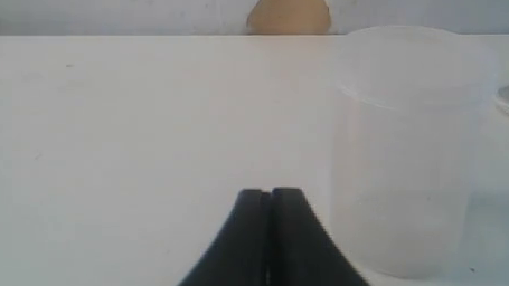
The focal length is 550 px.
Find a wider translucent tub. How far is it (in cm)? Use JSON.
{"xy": [407, 154], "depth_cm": 27.9}
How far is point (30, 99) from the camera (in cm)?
49.9
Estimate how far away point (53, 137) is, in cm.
44.4
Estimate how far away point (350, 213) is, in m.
0.32
